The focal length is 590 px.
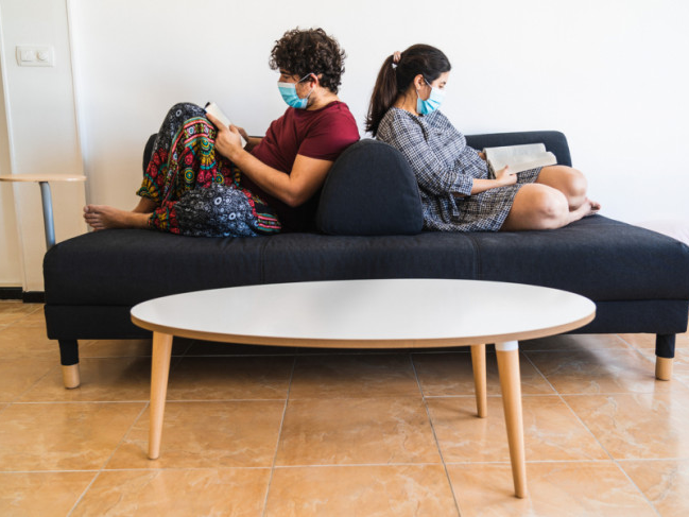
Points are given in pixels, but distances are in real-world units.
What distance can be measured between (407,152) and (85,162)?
1586 mm

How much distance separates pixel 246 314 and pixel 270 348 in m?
0.96

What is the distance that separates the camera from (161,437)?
1455 millimetres

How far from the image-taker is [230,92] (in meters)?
2.71

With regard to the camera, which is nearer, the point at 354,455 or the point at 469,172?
the point at 354,455

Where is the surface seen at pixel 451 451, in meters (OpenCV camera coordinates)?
(0.25, 0.44, 1.35)

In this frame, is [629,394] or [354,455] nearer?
[354,455]

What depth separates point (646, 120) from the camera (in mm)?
2755

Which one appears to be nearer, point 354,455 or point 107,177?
point 354,455

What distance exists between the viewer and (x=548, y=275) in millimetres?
1696

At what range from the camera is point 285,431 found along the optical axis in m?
1.48

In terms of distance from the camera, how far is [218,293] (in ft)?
4.65

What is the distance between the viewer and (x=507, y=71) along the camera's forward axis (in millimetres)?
2696

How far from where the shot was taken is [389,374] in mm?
1864

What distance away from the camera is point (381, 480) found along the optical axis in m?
1.24

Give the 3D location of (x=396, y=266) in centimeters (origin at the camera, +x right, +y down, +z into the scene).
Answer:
(15, 2, 173)

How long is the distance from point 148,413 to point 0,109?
6.31ft

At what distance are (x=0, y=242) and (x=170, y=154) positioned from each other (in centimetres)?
145

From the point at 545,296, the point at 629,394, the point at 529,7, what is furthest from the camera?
the point at 529,7

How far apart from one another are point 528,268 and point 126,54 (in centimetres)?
202

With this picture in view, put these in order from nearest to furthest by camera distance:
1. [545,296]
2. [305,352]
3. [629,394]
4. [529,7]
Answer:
[545,296] < [629,394] < [305,352] < [529,7]

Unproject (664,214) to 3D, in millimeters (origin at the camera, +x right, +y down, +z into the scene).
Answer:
(1553, -212, 2850)

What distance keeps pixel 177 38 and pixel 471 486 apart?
7.49 feet
